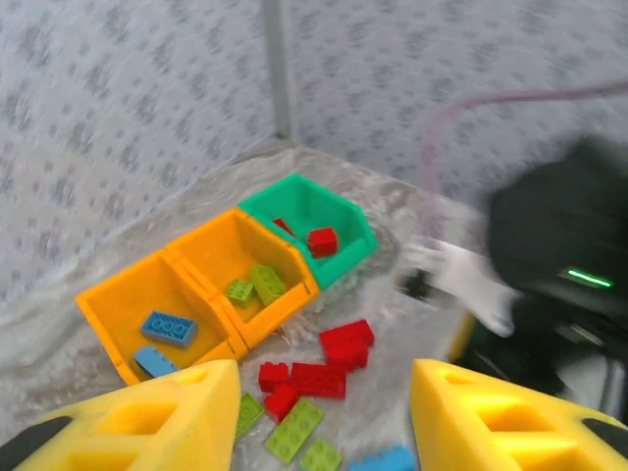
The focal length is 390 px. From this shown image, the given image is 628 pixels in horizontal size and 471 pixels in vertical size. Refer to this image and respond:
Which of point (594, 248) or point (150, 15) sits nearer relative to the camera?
point (594, 248)

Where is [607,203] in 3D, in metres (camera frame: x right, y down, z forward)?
(0.106, -0.012, 0.140)

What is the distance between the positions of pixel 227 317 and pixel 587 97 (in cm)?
57.6

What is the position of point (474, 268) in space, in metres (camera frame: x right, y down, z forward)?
(0.105, 0.022, 0.259)

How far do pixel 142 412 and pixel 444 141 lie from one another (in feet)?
2.389

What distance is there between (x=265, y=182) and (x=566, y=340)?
24.43 inches

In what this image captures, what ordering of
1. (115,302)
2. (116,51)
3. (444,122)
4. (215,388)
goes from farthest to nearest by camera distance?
(444,122) → (116,51) → (115,302) → (215,388)

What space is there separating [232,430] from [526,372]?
20.7cm

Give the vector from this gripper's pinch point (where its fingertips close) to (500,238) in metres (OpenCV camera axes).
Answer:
(0.081, -0.034, 0.081)

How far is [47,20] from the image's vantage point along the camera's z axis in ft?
1.603

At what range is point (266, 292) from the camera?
1.698 ft

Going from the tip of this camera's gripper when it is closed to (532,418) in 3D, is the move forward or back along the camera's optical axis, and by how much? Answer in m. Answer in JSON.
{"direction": "back", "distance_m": 0.026}

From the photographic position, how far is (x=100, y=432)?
60 millimetres

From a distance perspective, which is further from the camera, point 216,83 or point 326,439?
point 216,83

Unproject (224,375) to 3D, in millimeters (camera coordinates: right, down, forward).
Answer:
(-20, 30, 81)

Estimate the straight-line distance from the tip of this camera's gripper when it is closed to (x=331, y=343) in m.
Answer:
0.386

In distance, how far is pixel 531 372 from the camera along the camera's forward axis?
0.759ft

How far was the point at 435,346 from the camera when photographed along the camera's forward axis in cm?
48.3

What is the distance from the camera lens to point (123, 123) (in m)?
0.618

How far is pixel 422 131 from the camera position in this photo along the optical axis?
2.402ft

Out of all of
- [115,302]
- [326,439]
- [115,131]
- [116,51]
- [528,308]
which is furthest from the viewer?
[115,131]

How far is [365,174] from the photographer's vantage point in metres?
0.768

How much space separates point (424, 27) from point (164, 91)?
17.63 inches

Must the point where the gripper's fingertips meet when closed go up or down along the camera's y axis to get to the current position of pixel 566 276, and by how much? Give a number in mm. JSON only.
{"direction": "up", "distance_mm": 19}

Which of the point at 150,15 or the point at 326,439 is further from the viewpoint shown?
the point at 150,15

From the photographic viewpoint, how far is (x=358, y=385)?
0.450 metres

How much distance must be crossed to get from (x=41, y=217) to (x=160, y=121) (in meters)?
0.243
